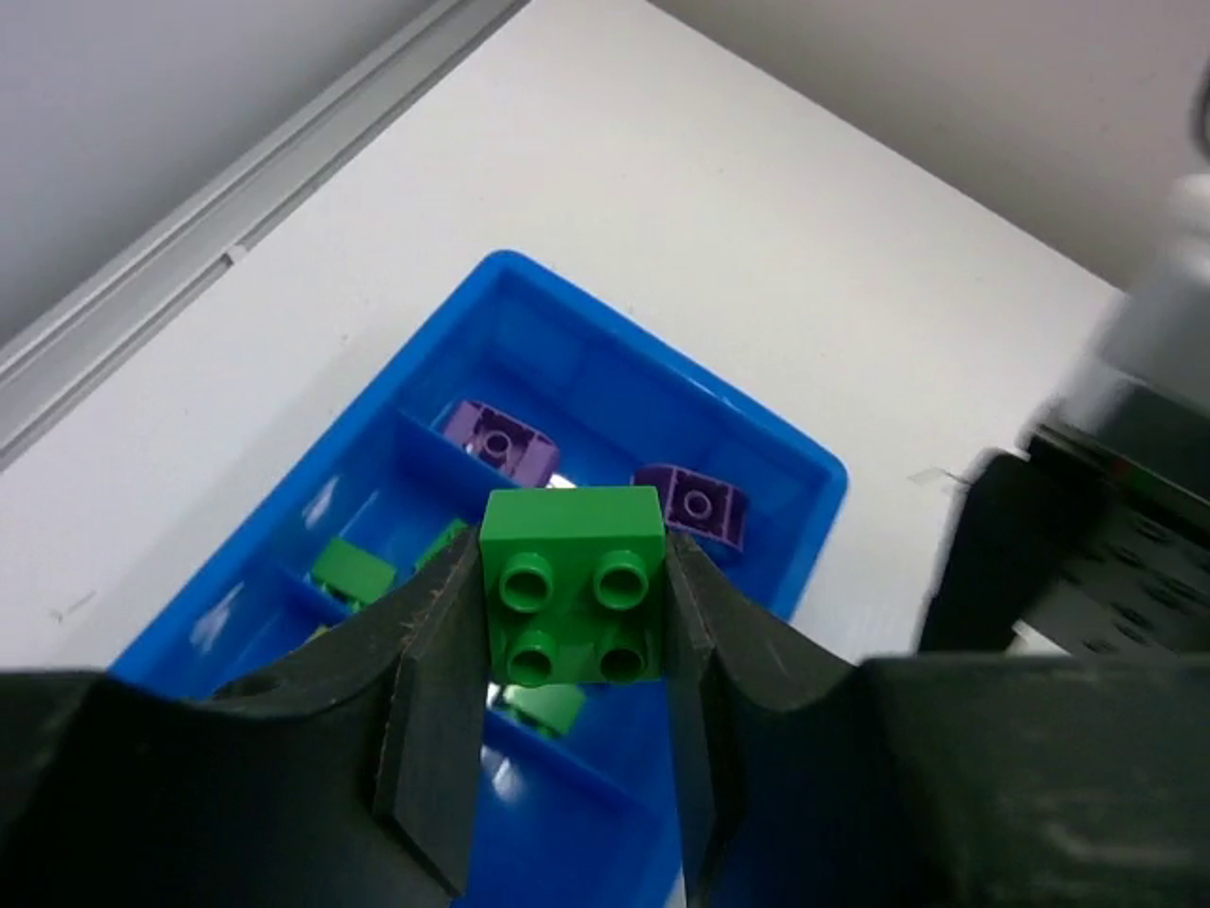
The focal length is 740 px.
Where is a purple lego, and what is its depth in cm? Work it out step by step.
Pixel: (481, 430)
Endpoints: (455, 412), (552, 473)
Span in pixels = sqrt((552 - 455)^2 + (473 - 412)^2) = 115 px
Actual span ≈ 5.7 cm
Depth = focal length * actual span / span in pixels = 740 * 5.7 / 115 = 36.7 cm
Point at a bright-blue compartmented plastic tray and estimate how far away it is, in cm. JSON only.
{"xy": [577, 808], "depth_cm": 32.5}
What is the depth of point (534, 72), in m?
0.527
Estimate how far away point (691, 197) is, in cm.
51.3
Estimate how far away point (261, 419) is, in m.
0.370
